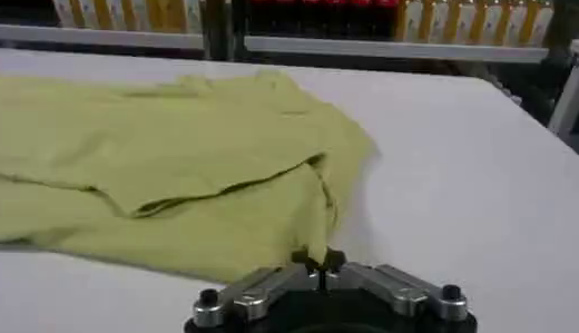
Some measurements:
Identify whichever of pixel (66, 150) and pixel (237, 46) lies farther from the camera.

pixel (237, 46)

From this vantage point, how far off is pixel (351, 106)?

about 18.2 inches

How far is it from pixel (331, 135) over to pixel (237, 46)?

about 29.9 inches

What is the direct line distance between pixel (351, 106) and pixel (66, 150)?

about 12.1 inches

By what amount is pixel (319, 35) deeper than pixel (425, 118)?

about 25.1 inches

Along the viewing direction, how far away is pixel (37, 237)?

about 9.4 inches

